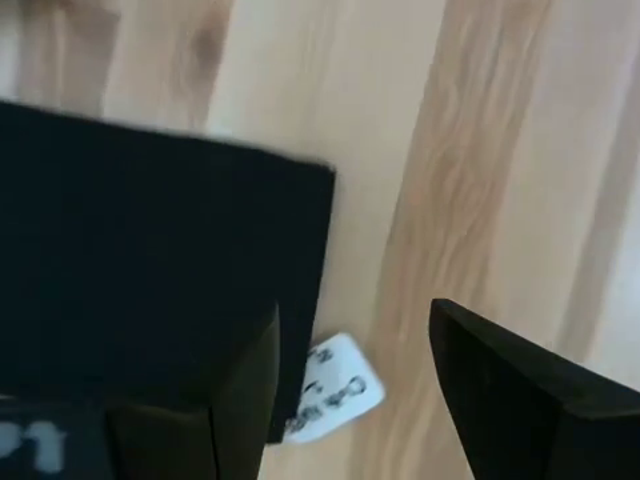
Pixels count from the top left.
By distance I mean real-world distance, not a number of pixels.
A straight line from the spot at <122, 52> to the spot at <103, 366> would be 13.2cm long.
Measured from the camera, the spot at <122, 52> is 17.8cm away.
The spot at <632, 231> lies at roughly 20.0cm from the camera.
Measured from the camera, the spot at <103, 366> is 18.4cm away.
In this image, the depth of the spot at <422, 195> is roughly 19.1cm.
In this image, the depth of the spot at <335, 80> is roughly 18.5cm.
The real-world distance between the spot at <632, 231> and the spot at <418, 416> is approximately 13.3cm.
